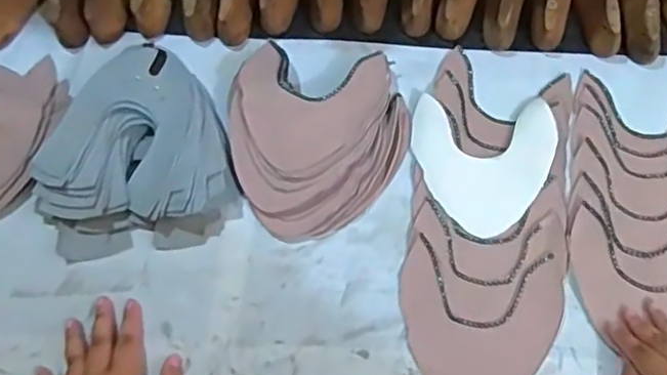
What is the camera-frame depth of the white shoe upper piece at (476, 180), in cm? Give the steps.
Opposite edges: (410, 149), (557, 149)
Physical span across the line of sight ≈ 16.7 cm
Span in the image = 557 − 410 = 147 px
Focal length ≈ 620 px
Distance = focal length × physical span ÷ span in the image = 620 × 16.7 ÷ 147 = 70.4 cm
